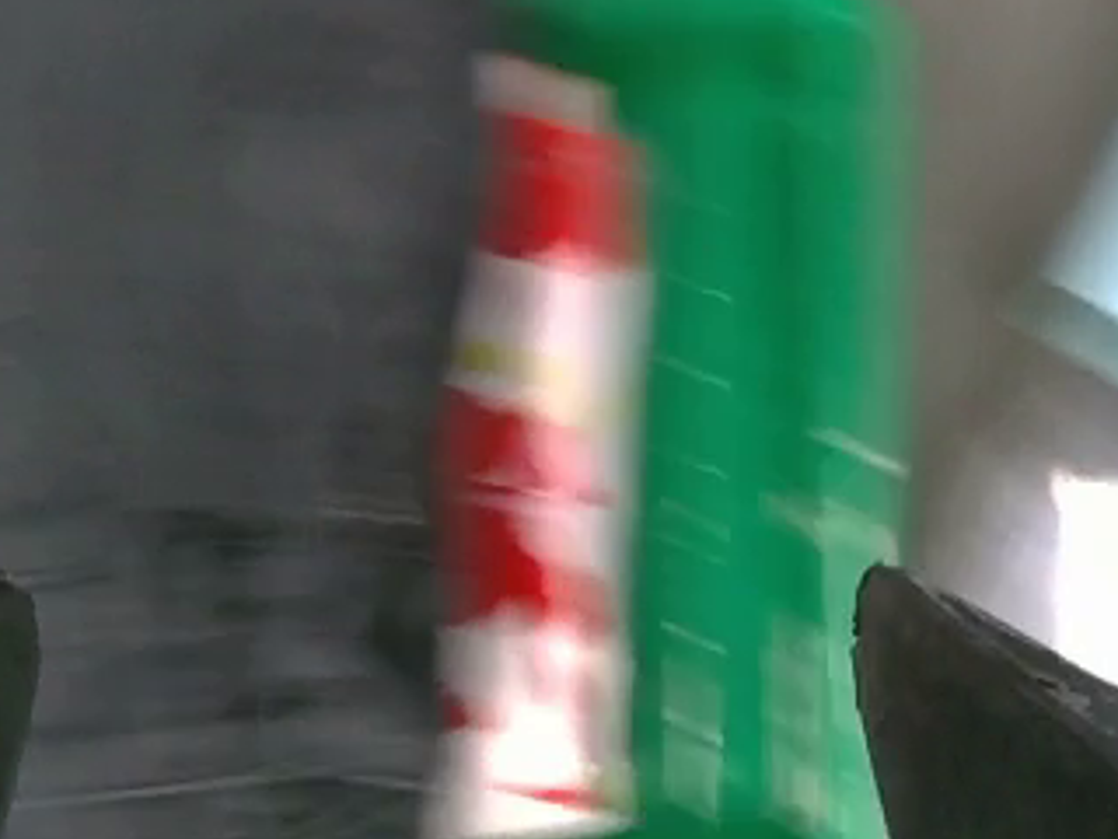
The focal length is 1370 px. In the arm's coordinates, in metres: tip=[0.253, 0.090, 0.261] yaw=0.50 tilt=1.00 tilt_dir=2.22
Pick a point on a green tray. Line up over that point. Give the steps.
Green tray: pixel (752, 75)
Where the gripper would land: (647, 574)
Error right in the image ≈ 0.033 m
Error up in the image ≈ 0.135 m
Image right, in the arm's axes = (cos(yaw), sin(yaw)) = (cos(0.50), sin(0.50)) = (0.878, 0.479)
Image up, in the arm's axes = (-sin(yaw), cos(yaw)) = (-0.479, 0.878)
Move = error right × image right + error up × image up = 0.033 × (0.878, 0.479) + 0.135 × (-0.479, 0.878) = (-0.036, 0.134) m
Goal = tip + move = (0.253, 0.090) + (-0.036, 0.134) = (0.217, 0.224) m
Distance to move = √((-0.036)² + 0.134²) = 0.139 m
Lined up before moving (within 0.02 m)? 0.139 ≥ 0.02, so no
